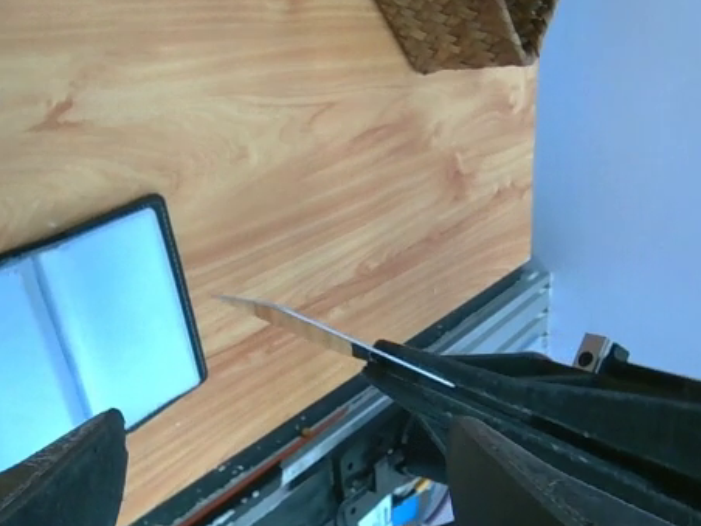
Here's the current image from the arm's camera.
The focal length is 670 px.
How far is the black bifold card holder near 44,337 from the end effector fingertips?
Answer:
About 0.169 m straight-line.
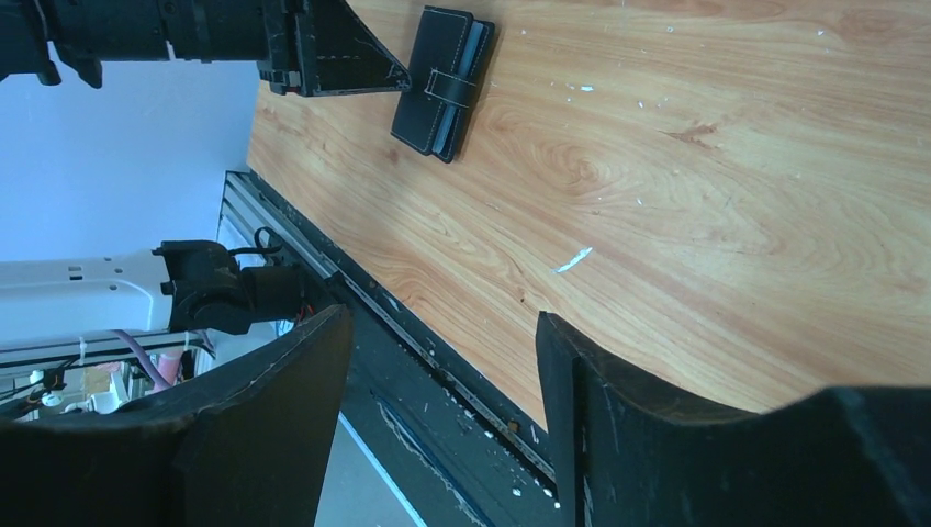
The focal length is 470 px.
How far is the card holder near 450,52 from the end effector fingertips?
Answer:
About 0.255 m straight-line.
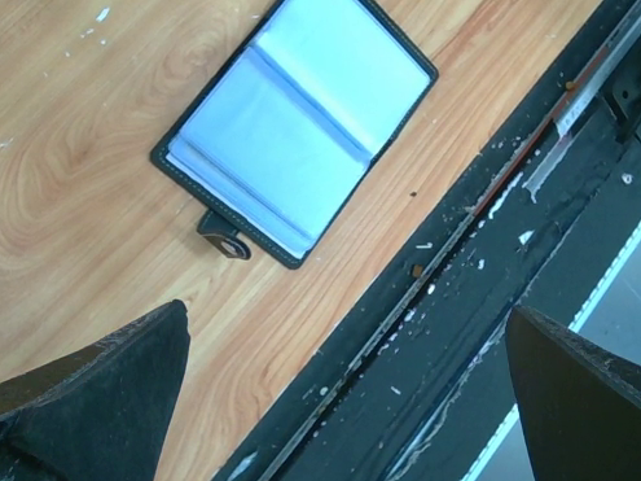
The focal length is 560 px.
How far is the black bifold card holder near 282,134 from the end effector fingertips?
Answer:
About 0.186 m straight-line.
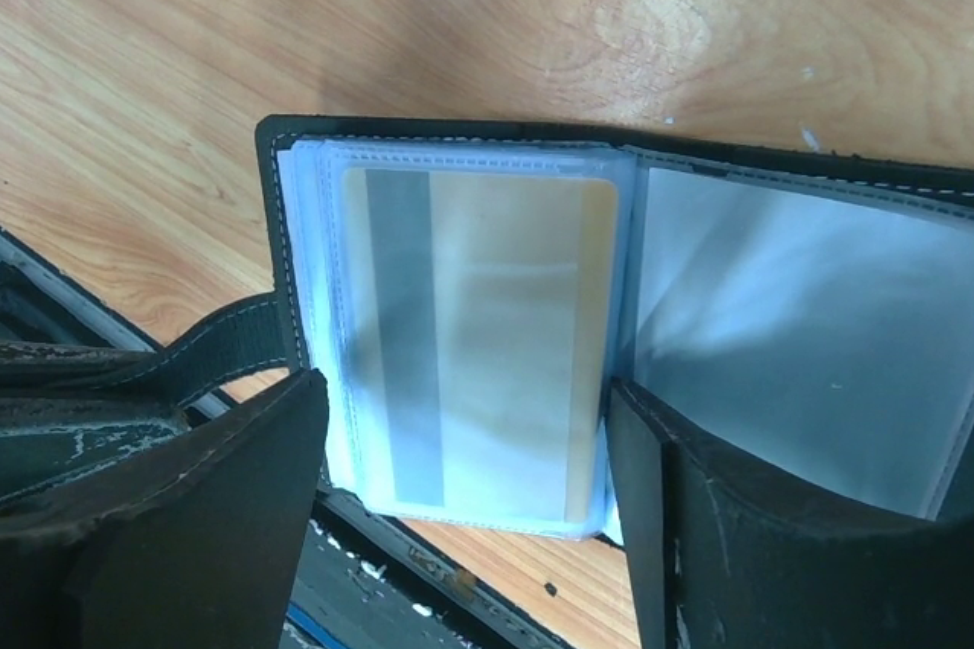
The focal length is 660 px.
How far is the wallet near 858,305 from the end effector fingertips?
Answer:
About 0.081 m straight-line.
